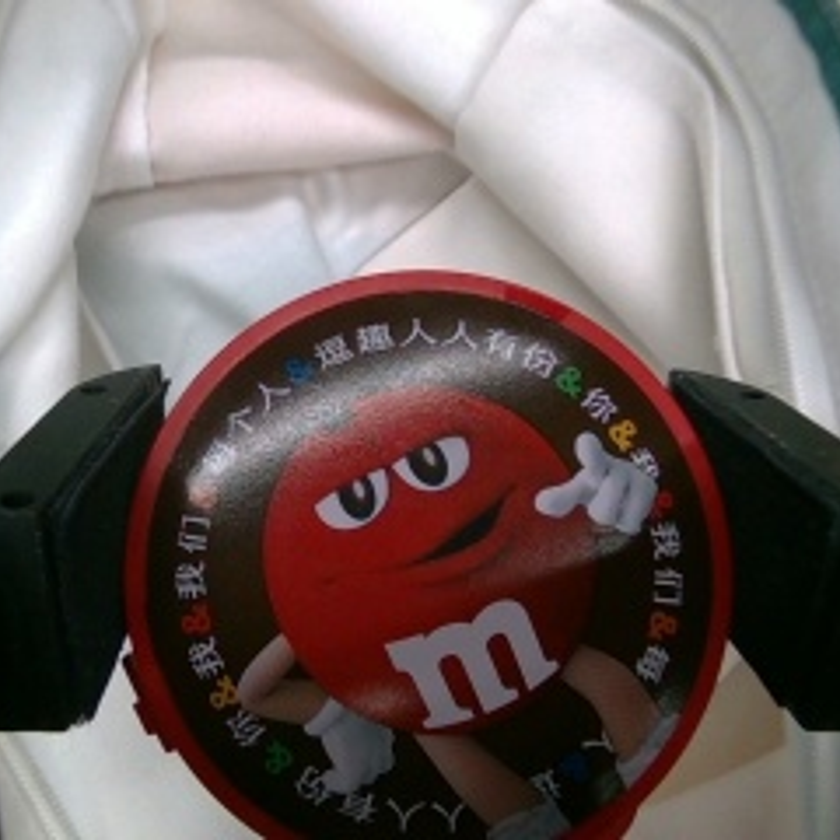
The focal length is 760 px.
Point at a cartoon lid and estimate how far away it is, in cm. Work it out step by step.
Position in the image: (428, 554)
Edge pixels: (131, 551), (726, 560)
Size in the image = √((726 - 131)² + (560 - 551)²) = 595 px
Physical size ≈ 5.7 cm
Distance from the camera = focal length · physical size / size in the image = 760 · 5.7 / 595 = 7.3 cm
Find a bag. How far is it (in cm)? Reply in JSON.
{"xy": [103, 169], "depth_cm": 21.5}
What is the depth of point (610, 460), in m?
0.072
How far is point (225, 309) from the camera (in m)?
0.233
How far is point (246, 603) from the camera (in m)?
0.070
